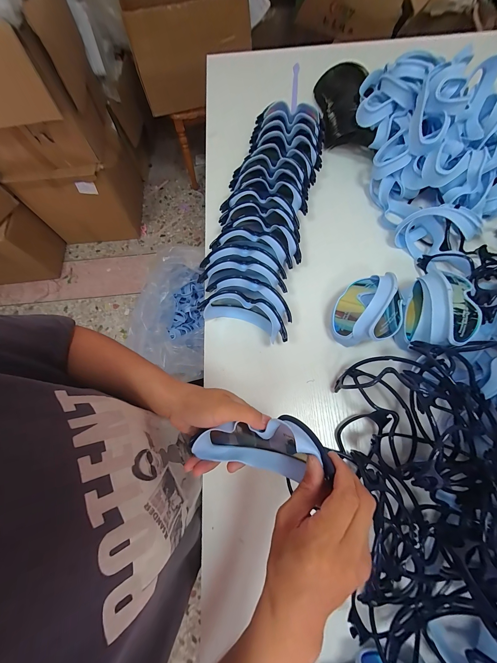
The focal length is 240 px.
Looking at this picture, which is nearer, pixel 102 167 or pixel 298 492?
pixel 298 492

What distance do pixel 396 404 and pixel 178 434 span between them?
0.33 m

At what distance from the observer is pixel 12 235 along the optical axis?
1.16 m

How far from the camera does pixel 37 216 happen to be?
1285 mm

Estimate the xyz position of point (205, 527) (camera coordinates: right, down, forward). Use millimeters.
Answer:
(-60, 268, 334)

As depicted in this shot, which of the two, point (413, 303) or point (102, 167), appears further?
point (102, 167)

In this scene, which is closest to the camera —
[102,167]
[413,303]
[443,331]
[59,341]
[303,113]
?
[59,341]

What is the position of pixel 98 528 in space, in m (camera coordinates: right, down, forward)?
(-0.107, 0.140, 0.174)

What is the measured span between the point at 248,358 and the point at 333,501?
253mm

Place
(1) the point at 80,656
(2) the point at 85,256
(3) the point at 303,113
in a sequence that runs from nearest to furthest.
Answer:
(1) the point at 80,656 < (3) the point at 303,113 < (2) the point at 85,256

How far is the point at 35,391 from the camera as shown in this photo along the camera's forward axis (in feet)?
0.65

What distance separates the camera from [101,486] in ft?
0.63

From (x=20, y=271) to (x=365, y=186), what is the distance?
1693 mm

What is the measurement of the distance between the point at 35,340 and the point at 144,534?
22.2cm

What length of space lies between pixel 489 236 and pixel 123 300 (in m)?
1.45

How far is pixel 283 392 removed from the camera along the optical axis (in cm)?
39.6

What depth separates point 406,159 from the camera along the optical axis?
1.486ft

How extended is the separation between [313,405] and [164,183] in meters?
1.83

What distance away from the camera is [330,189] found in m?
0.53

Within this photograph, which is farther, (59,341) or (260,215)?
(260,215)

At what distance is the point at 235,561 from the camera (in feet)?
1.03

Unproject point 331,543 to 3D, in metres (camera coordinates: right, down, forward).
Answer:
(0.057, 0.145, 0.167)

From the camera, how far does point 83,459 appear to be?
0.630 feet
